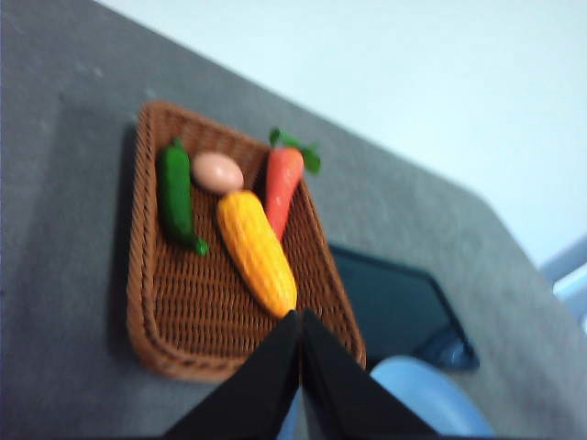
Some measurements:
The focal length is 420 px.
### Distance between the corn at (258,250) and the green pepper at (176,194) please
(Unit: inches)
roughly 3.6 inches

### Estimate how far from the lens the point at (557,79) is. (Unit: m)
0.953 metres from the camera.

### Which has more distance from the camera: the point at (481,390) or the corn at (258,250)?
Looks like the point at (481,390).

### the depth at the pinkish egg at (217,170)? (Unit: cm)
43.7 centimetres or so.

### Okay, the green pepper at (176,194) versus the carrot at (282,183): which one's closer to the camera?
The closer one is the green pepper.

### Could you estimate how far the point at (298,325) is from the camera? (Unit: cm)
It's 10.9 centimetres away.

